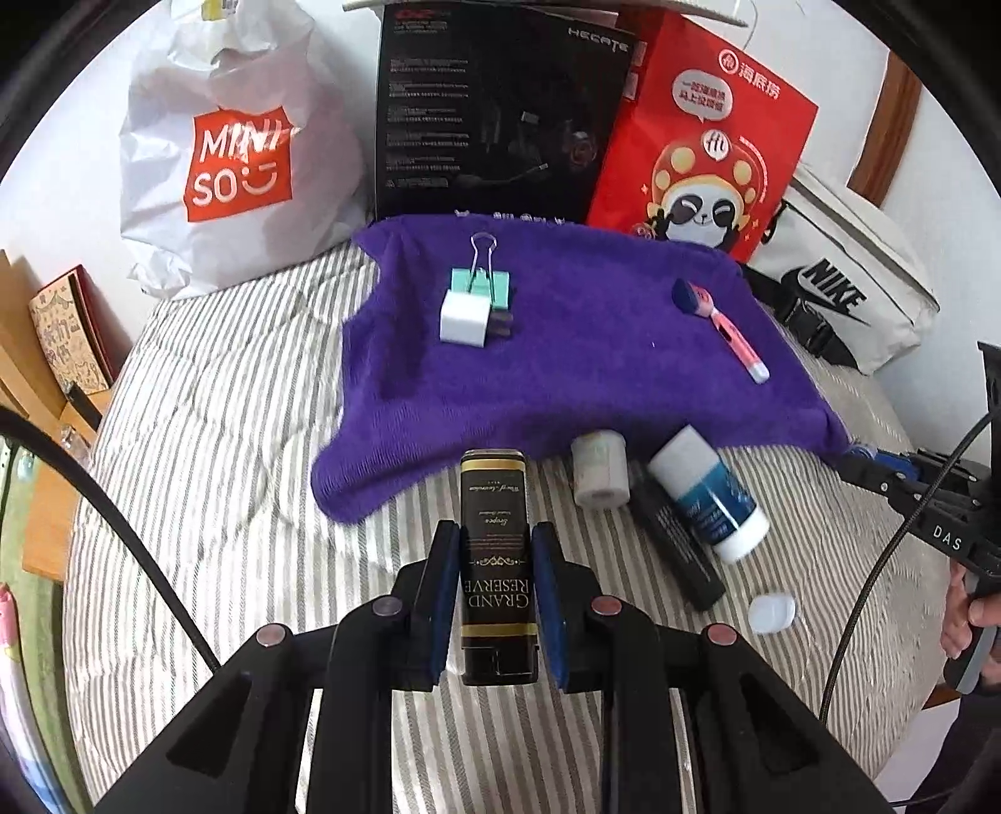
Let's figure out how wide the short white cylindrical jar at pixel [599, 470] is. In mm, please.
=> Somewhere near 28 millimeters.
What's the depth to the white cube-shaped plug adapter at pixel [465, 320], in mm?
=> Estimated at 224 millimeters.
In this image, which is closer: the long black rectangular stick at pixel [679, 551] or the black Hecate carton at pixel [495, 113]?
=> Closer: the long black rectangular stick
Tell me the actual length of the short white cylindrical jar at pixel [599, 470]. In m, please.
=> My estimate is 0.040 meters.
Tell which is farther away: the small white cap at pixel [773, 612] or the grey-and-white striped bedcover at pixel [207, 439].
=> The grey-and-white striped bedcover sits farther back.
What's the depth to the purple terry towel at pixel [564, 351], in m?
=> Estimated at 0.253 meters.
